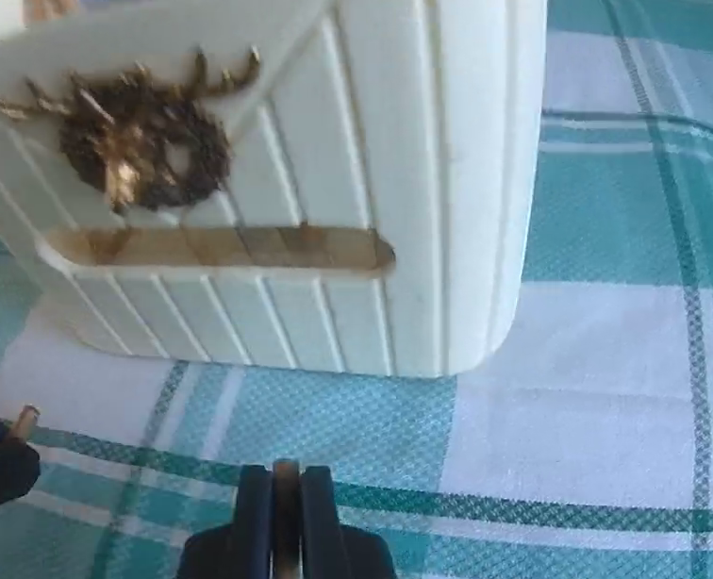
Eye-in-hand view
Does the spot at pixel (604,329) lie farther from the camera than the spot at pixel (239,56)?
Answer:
yes
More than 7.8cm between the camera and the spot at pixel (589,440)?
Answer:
yes
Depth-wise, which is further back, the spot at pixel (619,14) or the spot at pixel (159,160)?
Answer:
the spot at pixel (619,14)
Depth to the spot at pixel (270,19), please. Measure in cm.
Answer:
around 8.5cm
